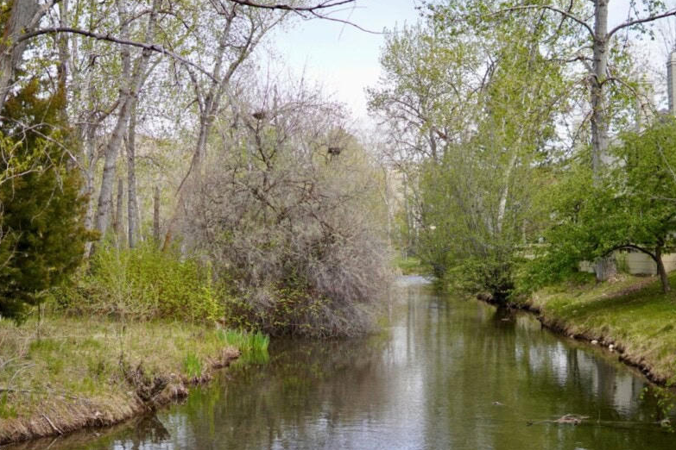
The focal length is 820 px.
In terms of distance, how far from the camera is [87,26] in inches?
732

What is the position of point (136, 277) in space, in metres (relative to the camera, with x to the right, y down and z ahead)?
(-4.69, 1.22, 19.00)

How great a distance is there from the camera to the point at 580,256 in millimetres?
21642

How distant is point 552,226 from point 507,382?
8.68 meters

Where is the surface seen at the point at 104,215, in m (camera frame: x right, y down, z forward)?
(-6.11, -0.26, 21.36)

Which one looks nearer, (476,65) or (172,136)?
(172,136)

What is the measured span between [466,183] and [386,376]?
17573 mm

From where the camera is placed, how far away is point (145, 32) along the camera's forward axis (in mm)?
22114

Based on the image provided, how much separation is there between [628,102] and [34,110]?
1603 cm

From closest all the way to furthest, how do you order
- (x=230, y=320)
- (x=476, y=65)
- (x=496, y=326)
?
(x=230, y=320) → (x=496, y=326) → (x=476, y=65)

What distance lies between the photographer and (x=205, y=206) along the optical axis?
21127 mm

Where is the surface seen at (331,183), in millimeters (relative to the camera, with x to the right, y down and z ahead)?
(-159, -1102, 21515)

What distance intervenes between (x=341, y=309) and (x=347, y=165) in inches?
159

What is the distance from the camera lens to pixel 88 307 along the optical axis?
1841cm

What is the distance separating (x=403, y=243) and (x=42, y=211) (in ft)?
102

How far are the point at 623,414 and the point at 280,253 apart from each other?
401 inches

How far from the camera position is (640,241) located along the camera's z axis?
20.7 metres

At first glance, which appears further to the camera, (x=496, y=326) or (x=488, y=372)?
(x=496, y=326)

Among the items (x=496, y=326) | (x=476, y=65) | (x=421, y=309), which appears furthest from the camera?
(x=476, y=65)

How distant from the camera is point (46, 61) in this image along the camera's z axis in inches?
338

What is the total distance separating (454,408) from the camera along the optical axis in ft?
44.7

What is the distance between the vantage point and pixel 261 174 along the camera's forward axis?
21147 millimetres

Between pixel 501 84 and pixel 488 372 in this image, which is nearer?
pixel 488 372
